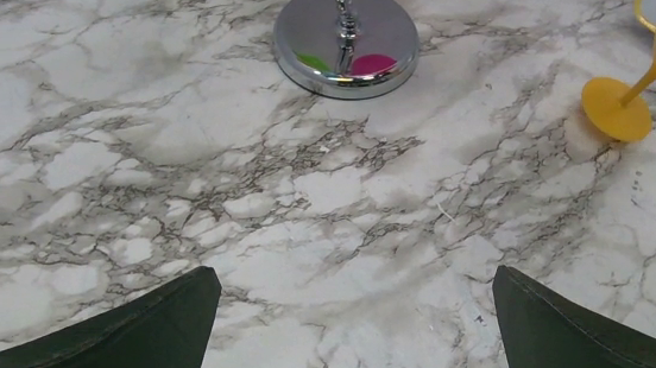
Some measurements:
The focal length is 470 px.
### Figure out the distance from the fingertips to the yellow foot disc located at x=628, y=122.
16 in.

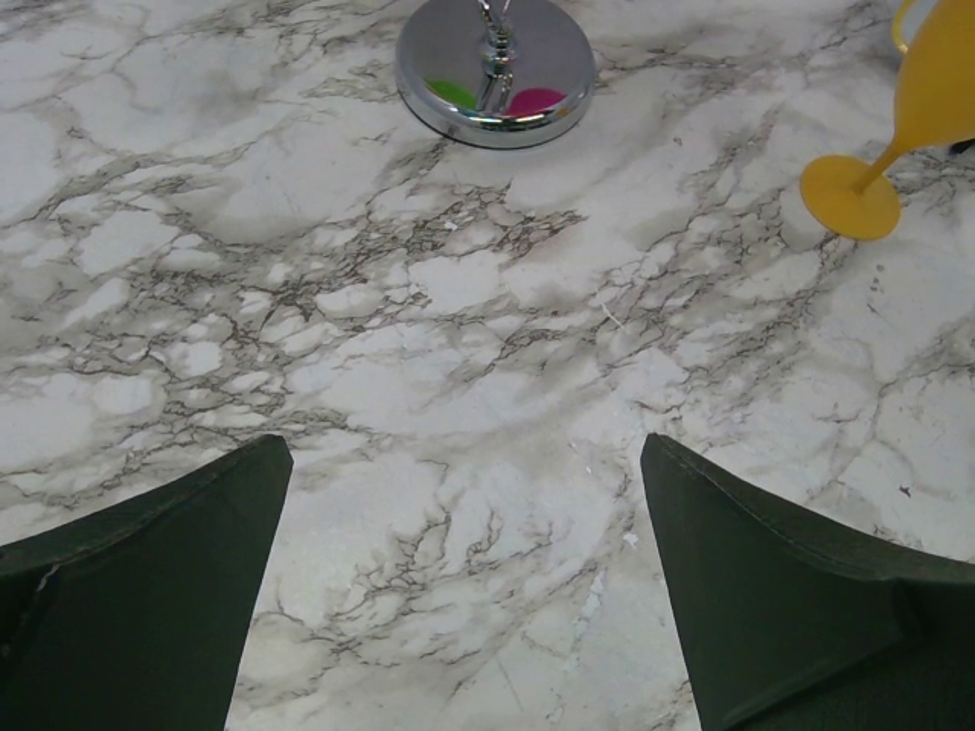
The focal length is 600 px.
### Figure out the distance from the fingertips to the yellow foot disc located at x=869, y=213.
16 in.

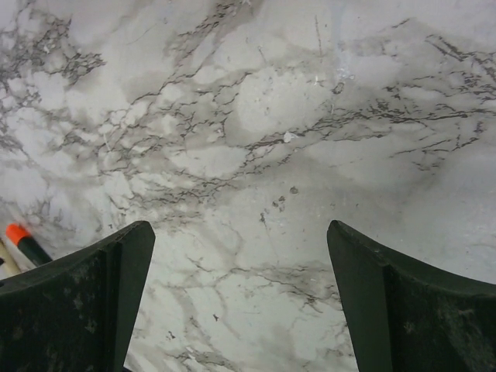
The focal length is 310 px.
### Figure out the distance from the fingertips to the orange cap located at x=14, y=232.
18 in.

